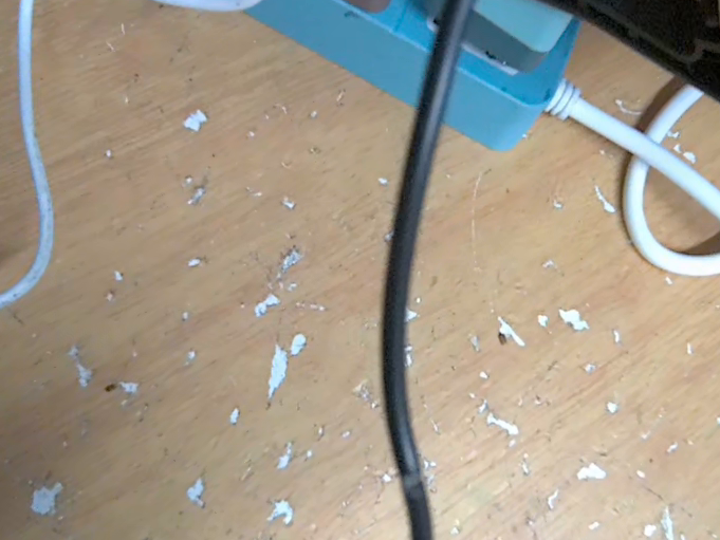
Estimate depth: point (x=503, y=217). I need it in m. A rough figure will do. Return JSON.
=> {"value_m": 0.25}
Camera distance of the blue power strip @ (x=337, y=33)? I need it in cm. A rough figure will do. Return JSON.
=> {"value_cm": 24}
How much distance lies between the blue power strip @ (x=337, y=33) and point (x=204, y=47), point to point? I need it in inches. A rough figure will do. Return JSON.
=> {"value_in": 2}
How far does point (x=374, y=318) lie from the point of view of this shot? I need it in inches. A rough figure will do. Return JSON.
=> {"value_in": 9}
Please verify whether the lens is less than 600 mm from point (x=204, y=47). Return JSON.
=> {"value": true}
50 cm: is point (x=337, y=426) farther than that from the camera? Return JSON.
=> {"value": false}
